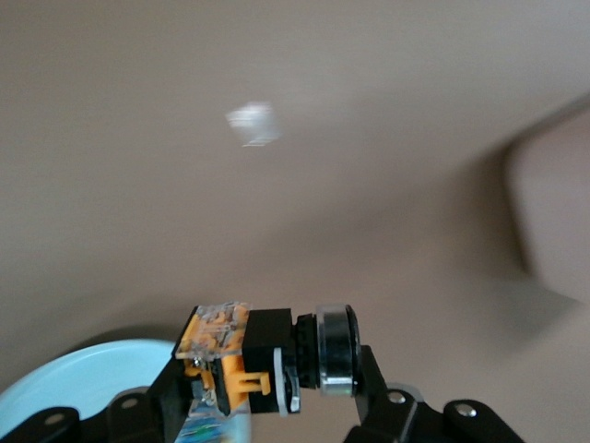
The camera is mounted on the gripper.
Is the switch at pixel (263, 358) at less than 9 cm from the camera?

No

The blue plate at pixel (73, 378) — depth?

Approx. 26.1 cm

From the camera's viewpoint, is the point at (297, 113) closer in than the point at (462, 223)?

Yes

How far off is the point at (68, 245) from whoever took this picture?

Approx. 25.4 cm

closest to cam between the point at (103, 133) and the point at (469, 198)?

The point at (103, 133)

Does the point at (226, 37) sit beyond the 68 cm mark from the camera?

No

How long would a straight line from the blue plate at pixel (73, 378) to the switch at pixel (263, 358) be?

Approx. 21.6 cm

